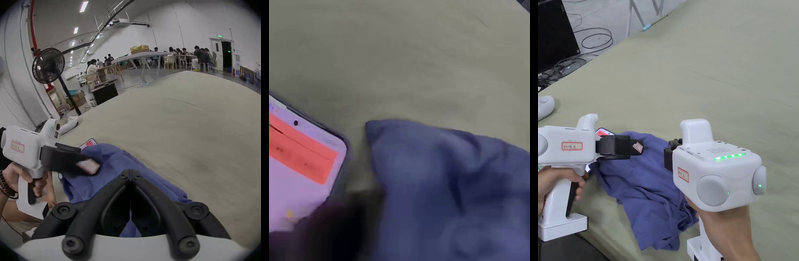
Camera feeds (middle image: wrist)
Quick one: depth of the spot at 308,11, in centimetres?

18.7 centimetres

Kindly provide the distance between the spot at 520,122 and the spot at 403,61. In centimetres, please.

18.4 centimetres

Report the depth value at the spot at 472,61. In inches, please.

10.5 inches

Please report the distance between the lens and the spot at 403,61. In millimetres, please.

211 millimetres

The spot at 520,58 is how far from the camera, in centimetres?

37.6 centimetres

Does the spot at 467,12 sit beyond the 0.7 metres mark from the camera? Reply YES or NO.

NO

